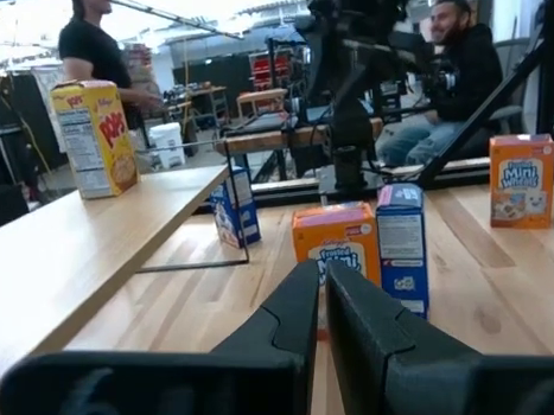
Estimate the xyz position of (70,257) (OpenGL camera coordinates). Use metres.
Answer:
(-0.150, -0.037, -0.283)

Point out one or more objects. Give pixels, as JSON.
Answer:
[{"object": "table", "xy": [459, 338]}]

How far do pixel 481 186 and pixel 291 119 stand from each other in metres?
1.296

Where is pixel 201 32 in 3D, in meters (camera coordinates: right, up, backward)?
(-0.829, 1.918, -4.240)

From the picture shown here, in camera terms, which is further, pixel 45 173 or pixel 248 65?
pixel 45 173

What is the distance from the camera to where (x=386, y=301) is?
0.255ft

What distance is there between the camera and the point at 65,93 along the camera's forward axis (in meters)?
0.402

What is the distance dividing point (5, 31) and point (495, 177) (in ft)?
16.628

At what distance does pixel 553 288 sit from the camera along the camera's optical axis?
38.6 cm

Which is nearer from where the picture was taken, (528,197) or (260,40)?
(528,197)

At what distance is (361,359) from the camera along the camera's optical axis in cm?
7.0

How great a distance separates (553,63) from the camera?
625mm

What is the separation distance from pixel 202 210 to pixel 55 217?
0.424 m

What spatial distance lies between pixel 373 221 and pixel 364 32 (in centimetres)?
23.5

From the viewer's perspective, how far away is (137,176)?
500 mm

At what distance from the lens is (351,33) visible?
0.446m

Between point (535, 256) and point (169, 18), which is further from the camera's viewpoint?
point (169, 18)

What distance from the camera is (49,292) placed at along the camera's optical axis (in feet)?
0.771
